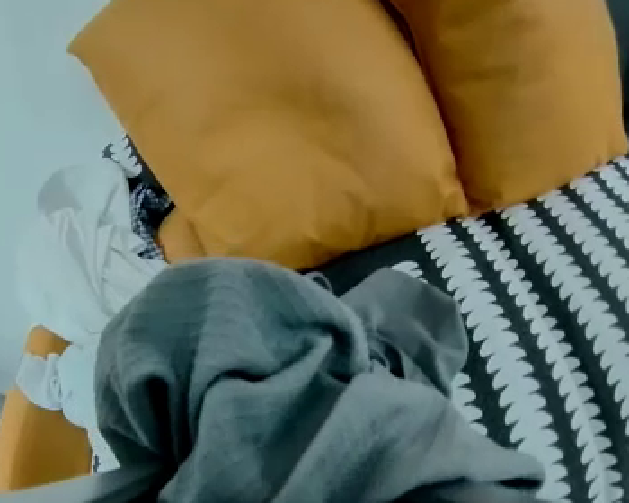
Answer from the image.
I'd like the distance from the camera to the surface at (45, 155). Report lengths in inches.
15.0 in
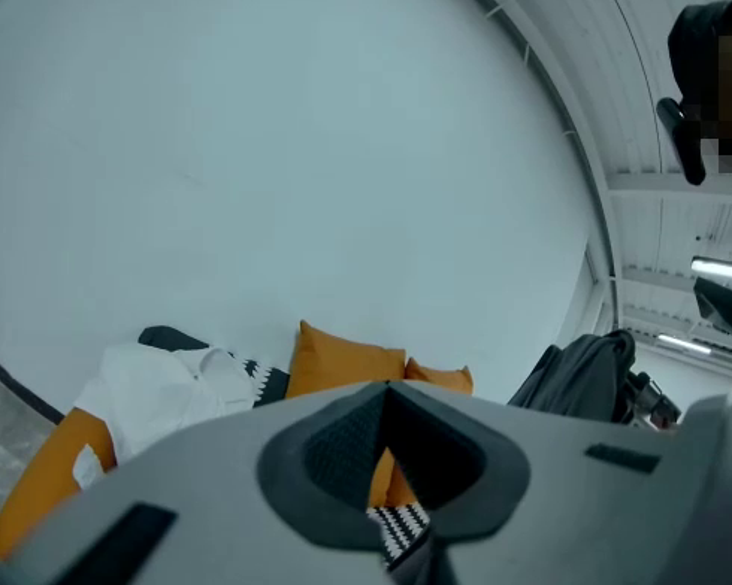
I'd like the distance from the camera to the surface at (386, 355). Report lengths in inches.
25.4 in
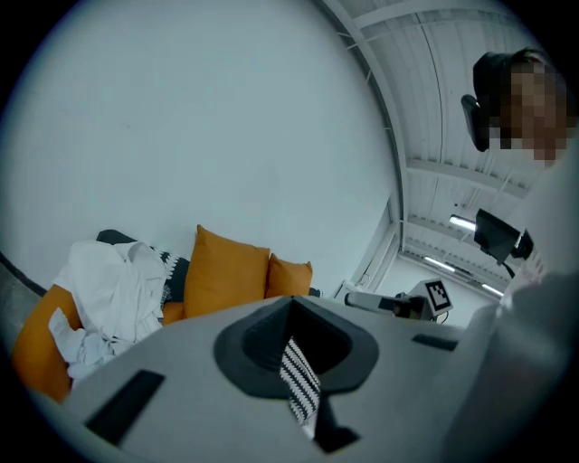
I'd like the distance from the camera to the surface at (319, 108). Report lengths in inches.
23.3 in
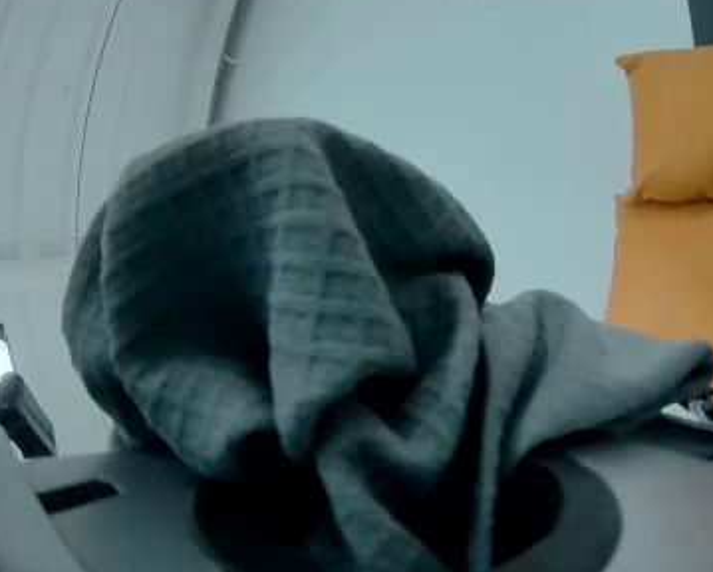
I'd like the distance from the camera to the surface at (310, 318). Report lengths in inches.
2.7 in
